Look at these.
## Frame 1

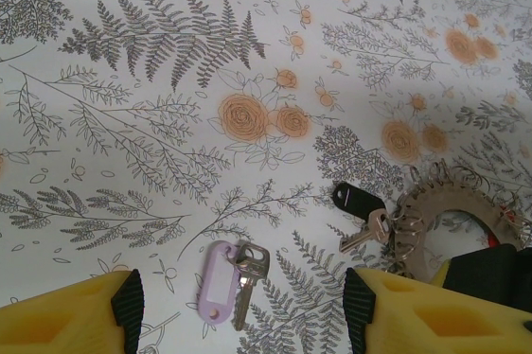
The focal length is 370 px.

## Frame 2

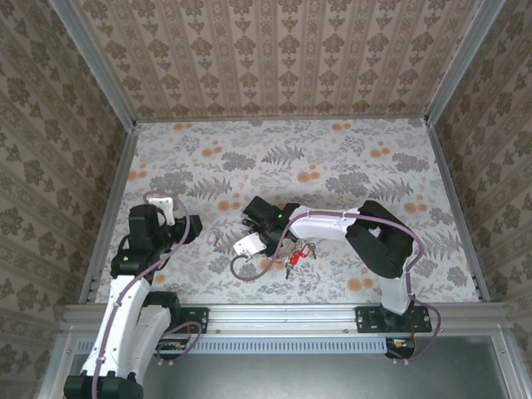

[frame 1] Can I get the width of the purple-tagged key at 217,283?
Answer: 2.1 cm
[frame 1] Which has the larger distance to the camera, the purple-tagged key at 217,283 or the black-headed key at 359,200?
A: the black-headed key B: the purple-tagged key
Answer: A
